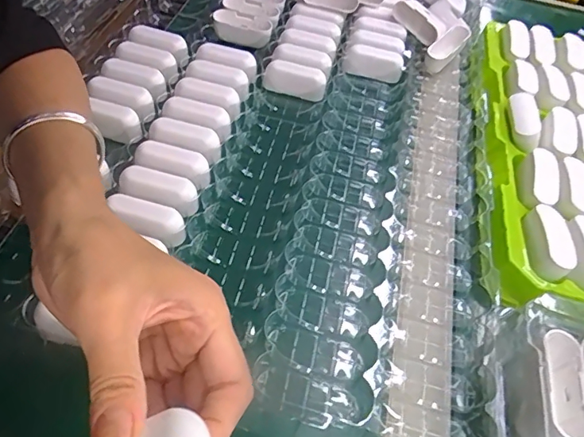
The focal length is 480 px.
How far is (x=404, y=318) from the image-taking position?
35.8 centimetres

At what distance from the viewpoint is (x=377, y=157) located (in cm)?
46.1

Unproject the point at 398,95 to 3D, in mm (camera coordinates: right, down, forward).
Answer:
(111, -129, 508)

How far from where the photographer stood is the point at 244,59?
0.48 metres

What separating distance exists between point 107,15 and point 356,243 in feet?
2.95

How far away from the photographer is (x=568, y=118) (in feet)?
1.62

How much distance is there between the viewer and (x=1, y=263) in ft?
1.08

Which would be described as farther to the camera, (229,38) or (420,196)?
(229,38)

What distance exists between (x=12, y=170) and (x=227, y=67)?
0.802 feet

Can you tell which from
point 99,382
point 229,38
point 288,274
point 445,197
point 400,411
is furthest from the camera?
point 229,38

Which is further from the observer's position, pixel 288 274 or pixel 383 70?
pixel 383 70

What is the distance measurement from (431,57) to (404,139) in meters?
0.14

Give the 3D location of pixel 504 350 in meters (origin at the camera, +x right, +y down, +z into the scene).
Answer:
(0.141, 0.088, 0.330)

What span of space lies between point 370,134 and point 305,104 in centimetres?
7.3

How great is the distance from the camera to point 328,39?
0.52 m

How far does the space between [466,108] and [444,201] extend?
0.510ft

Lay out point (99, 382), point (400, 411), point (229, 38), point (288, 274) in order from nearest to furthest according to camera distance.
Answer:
point (99, 382)
point (400, 411)
point (288, 274)
point (229, 38)

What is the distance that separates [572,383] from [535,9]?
2.032ft

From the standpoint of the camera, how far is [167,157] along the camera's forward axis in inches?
15.30

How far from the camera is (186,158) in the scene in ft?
1.28

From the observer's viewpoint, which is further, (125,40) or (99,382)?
(125,40)

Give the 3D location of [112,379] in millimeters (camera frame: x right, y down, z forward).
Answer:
(-68, 61, 176)

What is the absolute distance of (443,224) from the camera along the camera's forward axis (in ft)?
1.36
